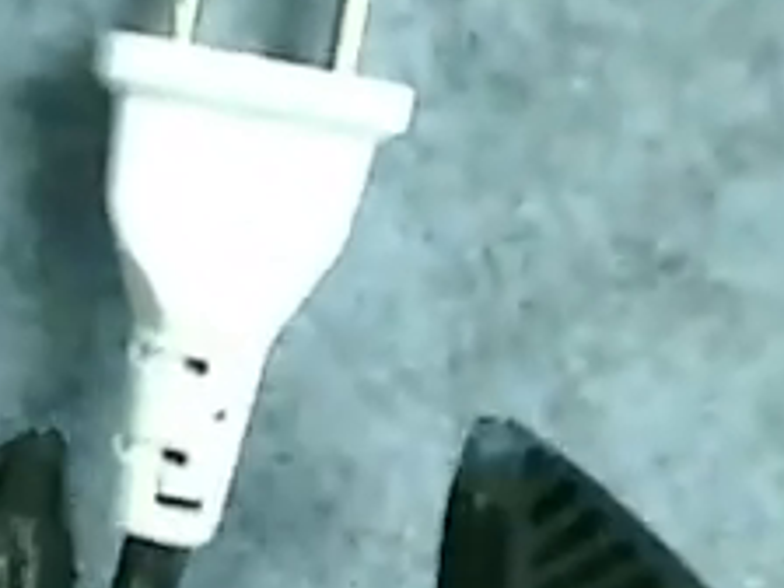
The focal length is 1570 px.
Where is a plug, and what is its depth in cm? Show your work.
Location: (243, 152)
Opposite edges: (114, 141), (342, 249)
Apparent size = √((342 - 114)² + (249 - 141)²) = 252 px
Physical size ≈ 1.8 cm
Depth = focal length · physical size / apparent size = 1570 · 1.8 / 252 = 11.2 cm
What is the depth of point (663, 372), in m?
0.14
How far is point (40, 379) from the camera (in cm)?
13.5
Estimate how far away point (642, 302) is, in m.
0.13
